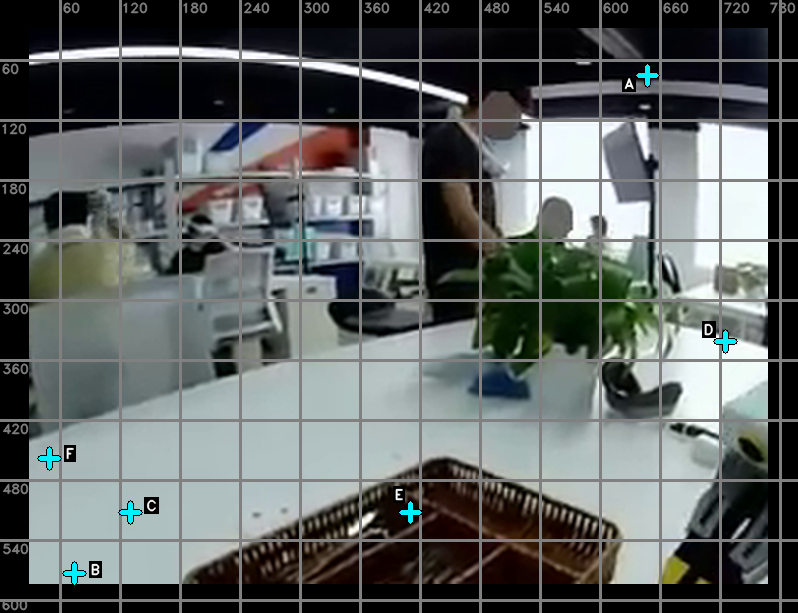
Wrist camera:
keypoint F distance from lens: 72.0 cm
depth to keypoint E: 51.0 cm
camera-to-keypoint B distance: 42.3 cm
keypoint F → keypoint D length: 209.3 cm
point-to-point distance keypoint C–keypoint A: 506.4 cm
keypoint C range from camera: 56.0 cm
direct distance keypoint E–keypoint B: 38.7 cm
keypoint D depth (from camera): 168.5 cm
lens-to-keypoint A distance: 407.7 cm
